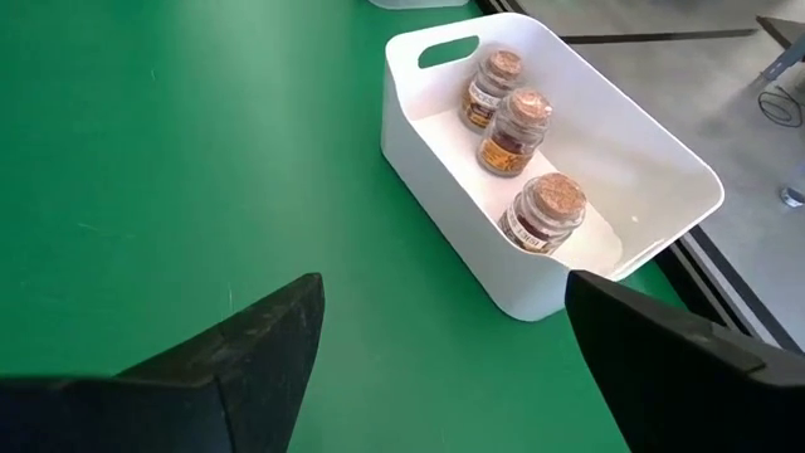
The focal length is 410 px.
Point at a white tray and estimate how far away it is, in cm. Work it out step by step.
Pixel: (652, 188)
Edge pixels: (431, 216), (608, 83)
Size in pixels = √((608 - 431)² + (216 - 83)²) = 221 px
Real size ≈ 15.1 cm
Depth = focal length × real size / size in pixels = 410 × 15.1 / 221 = 28.0 cm
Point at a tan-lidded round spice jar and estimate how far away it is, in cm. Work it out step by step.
Pixel: (496, 79)
Edge pixels: (464, 120), (513, 53)
Size in pixels = √((513 - 464)² + (120 - 53)²) = 83 px
Real size ≈ 6.0 cm
Depth = focal length × real size / size in pixels = 410 × 6.0 / 83 = 29.6 cm
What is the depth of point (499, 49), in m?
0.31
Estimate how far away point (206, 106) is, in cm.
30.4
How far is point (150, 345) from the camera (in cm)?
20.8
